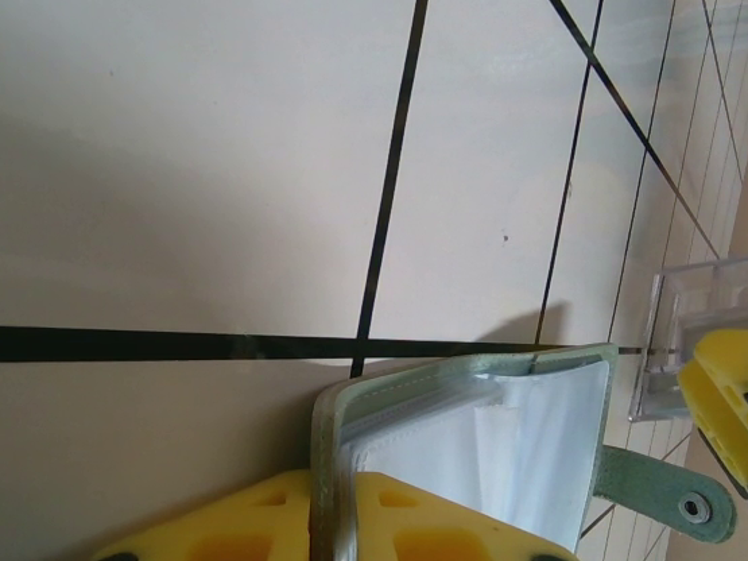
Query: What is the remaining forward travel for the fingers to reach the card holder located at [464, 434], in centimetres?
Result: Something like 3.3 cm.
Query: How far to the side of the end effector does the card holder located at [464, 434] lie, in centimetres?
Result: My estimate is 3.2 cm to the right.
